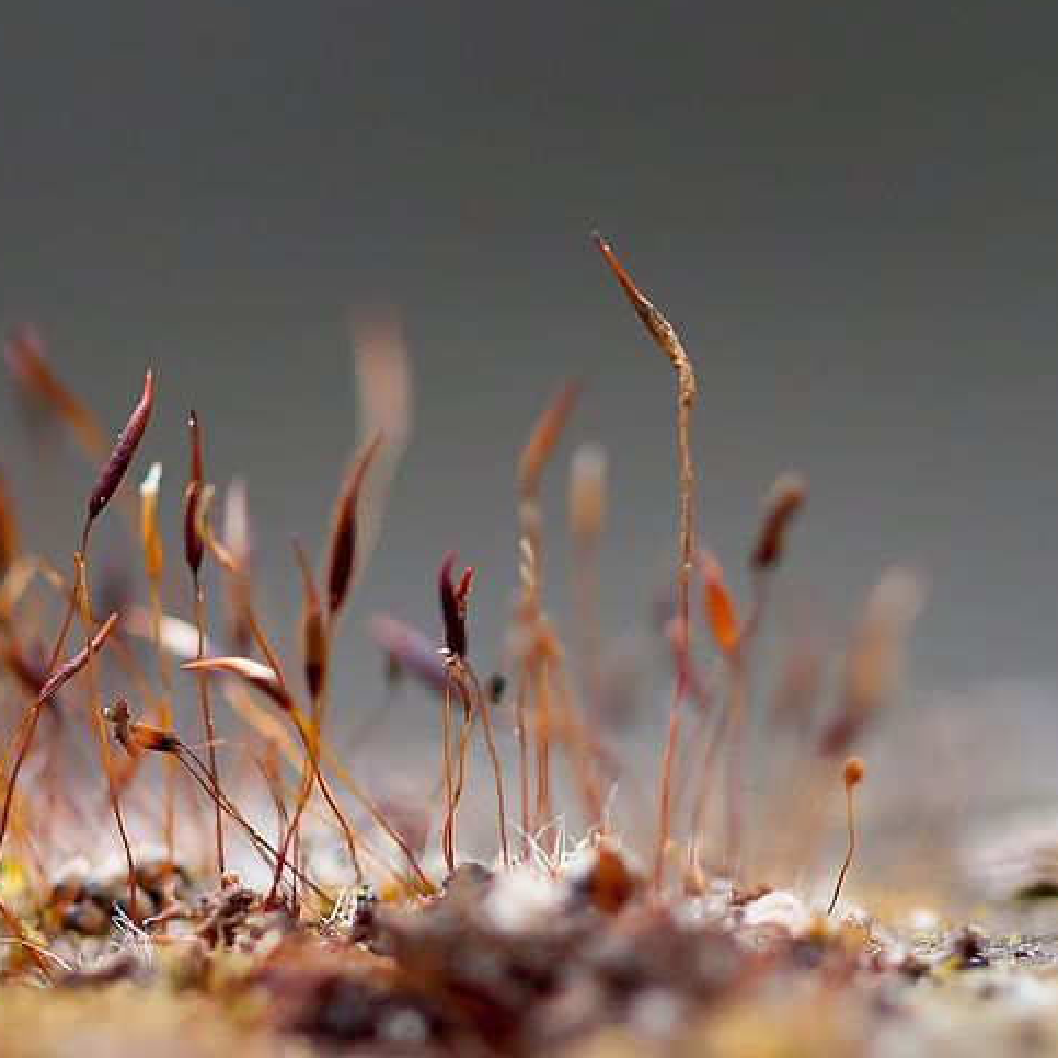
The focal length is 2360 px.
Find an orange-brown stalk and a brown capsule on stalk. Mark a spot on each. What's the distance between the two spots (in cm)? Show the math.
Orange-brown stalk: at (684, 410), depth ~ 4.4 cm
Brown capsule on stalk: at (347, 526), depth ~ 4.4 cm
Gap in the image plane ~ 0.7 cm
Depth gap = 4.4 - 4.4 = 0.0 cm
Straight-line distance = sqrt(gap in the image plane**2 + depth gap**2) = sqrt(0.7**2 + 0.0**2) = 0.7 cm
